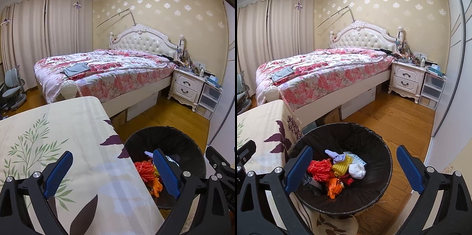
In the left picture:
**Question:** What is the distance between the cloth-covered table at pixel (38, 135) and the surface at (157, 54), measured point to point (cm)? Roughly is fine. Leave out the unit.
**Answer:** 227

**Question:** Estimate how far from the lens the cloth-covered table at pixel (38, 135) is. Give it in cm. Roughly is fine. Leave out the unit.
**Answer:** 22

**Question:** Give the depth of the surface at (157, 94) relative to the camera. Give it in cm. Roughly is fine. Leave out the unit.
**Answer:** 148

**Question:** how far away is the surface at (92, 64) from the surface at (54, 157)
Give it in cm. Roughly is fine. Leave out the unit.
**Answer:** 82

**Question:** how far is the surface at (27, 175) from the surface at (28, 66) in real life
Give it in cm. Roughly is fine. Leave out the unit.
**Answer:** 280

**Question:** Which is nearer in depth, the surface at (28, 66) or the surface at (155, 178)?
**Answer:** surface at (155, 178)

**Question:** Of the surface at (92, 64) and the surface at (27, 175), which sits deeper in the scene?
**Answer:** surface at (92, 64)

